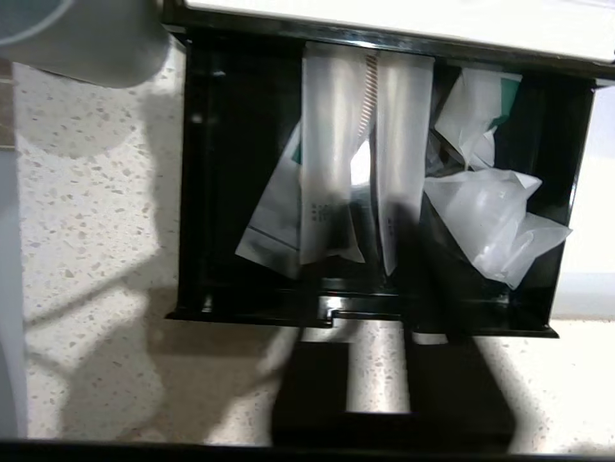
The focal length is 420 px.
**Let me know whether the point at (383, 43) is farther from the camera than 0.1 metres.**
Yep.

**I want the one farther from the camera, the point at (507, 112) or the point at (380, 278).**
point at (380, 278)

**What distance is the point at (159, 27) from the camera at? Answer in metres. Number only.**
0.22

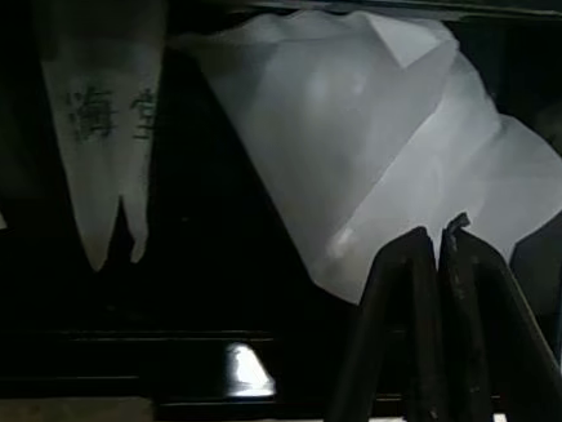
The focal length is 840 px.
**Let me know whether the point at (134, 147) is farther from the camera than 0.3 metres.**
Nope.

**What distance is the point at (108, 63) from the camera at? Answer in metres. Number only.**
0.16

